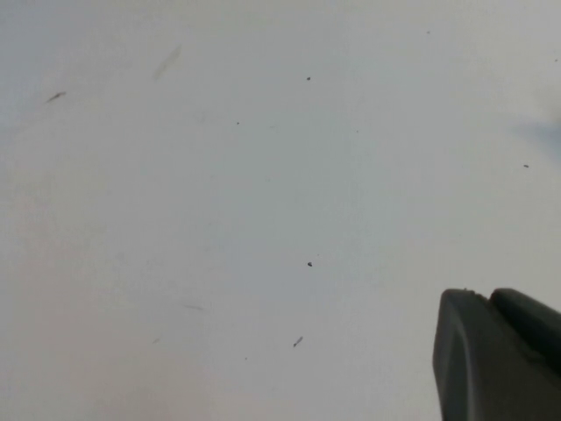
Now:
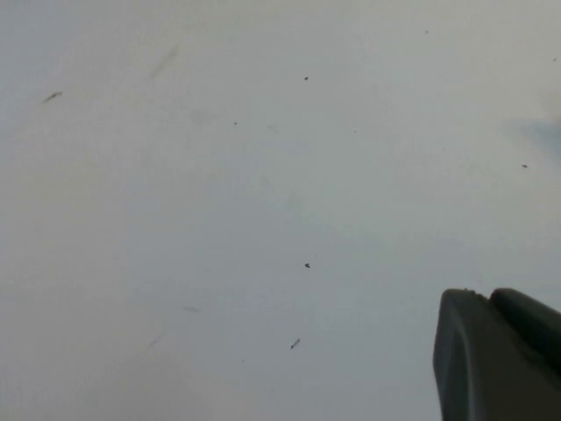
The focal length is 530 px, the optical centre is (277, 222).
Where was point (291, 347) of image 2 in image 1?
[293, 345]
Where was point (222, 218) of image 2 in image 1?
[224, 218]
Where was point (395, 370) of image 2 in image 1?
[398, 368]
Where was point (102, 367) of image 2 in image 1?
[107, 365]
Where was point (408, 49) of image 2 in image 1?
[409, 49]
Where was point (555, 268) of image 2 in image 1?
[556, 267]
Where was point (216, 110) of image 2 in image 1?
[219, 110]
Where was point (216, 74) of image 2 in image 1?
[218, 74]
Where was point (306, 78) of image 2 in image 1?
[308, 78]
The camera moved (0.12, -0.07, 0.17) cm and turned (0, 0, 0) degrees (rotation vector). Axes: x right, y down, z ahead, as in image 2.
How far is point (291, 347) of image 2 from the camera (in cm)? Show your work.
Same point in image 1: (293, 345)
Lens distortion: small
Corrected for the turn = (293, 345) rotated by (0, 0, 0) degrees = (293, 345)
Parallax in x = 293 - 291 = 2 px, too small to triangulate
Depth ≈ 24.9 cm
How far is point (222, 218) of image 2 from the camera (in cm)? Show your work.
Same point in image 1: (224, 218)
Lens distortion: small
Corrected for the turn = (224, 218) rotated by (0, 0, 0) degrees = (224, 218)
Parallax in x = 224 - 222 = 2 px, too small to triangulate
Depth ≈ 31.4 cm
